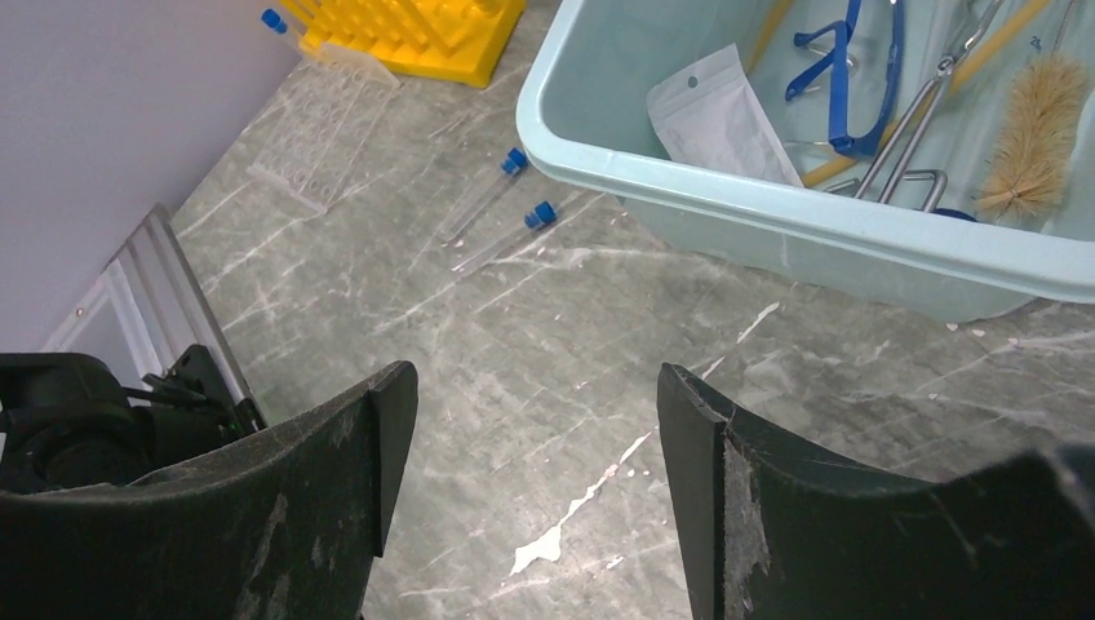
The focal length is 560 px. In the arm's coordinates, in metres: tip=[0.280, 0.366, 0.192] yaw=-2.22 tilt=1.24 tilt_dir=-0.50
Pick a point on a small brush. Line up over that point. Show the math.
Small brush: pixel (1036, 141)
Going straight down, the gripper lands at: (681, 443)
Error right in the picture: about 0.169 m
Error up in the picture: about 0.112 m
Picture right, in the arm's axes = (cos(yaw), sin(yaw)) = (cos(-2.22), sin(-2.22)) = (-0.605, -0.797)
Picture up, in the arm's axes = (-sin(yaw), cos(yaw)) = (0.797, -0.605)
Move = error right * picture right + error up * picture up = 0.169 * (-0.605, -0.797) + 0.112 * (0.797, -0.605) = (-0.013, -0.202) m
Target = tip + move = (0.280, 0.366) + (-0.013, -0.202) = (0.267, 0.164) m
Distance to move = sqrt((-0.013)^2 + (-0.202)^2) = 0.202 m
Lined up before the move (within 0.02 m)? 0.202 >= 0.02, so no
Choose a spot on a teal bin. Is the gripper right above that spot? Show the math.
Teal bin: pixel (960, 270)
Going straight down, the gripper lands at: (681, 443)
Error right in the picture: about 0.108 m
Error up in the picture: about 0.028 m
Picture right, in the arm's axes = (cos(yaw), sin(yaw)) = (cos(-2.22), sin(-2.22)) = (-0.605, -0.797)
Picture up, in the arm's axes = (-sin(yaw), cos(yaw)) = (0.797, -0.605)
Move = error right * picture right + error up * picture up = 0.108 * (-0.605, -0.797) + 0.028 * (0.797, -0.605) = (-0.043, -0.103) m
Target = tip + move = (0.280, 0.366) + (-0.043, -0.103) = (0.237, 0.263) m
Distance to move = sqrt((-0.043)^2 + (-0.103)^2) = 0.112 m
Lined up (within 0.02 m)? 0.112 >= 0.02, so no
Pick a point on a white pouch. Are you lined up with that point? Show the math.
White pouch: pixel (709, 119)
Going straight down, the gripper lands at: (681, 443)
Error right in the picture: about 0.038 m
Error up in the picture: about 0.163 m
Picture right, in the arm's axes = (cos(yaw), sin(yaw)) = (cos(-2.22), sin(-2.22)) = (-0.605, -0.797)
Picture up, in the arm's axes = (-sin(yaw), cos(yaw)) = (0.797, -0.605)
Move = error right * picture right + error up * picture up = 0.038 * (-0.605, -0.797) + 0.163 * (0.797, -0.605) = (0.107, -0.129) m
Target = tip + move = (0.280, 0.366) + (0.107, -0.129) = (0.387, 0.237) m
Distance to move = sqrt(0.107^2 + (-0.129)^2) = 0.168 m
Lined up (within 0.02 m)? 0.168 >= 0.02, so no
